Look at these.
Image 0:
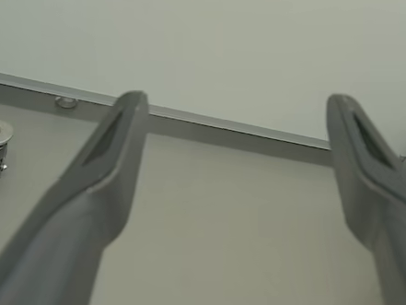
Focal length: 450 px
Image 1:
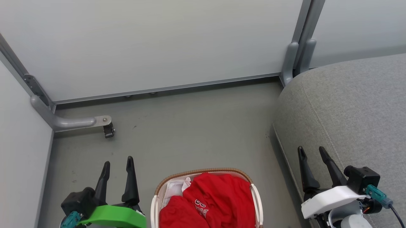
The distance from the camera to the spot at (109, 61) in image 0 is 745 mm.
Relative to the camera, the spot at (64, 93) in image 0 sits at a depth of 787 mm.
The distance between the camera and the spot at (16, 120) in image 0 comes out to 812 mm.
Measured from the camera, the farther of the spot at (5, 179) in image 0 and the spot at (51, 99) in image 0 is the spot at (51, 99) in image 0.
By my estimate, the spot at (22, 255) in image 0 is 72 mm from the camera.
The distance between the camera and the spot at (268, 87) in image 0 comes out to 790 mm.
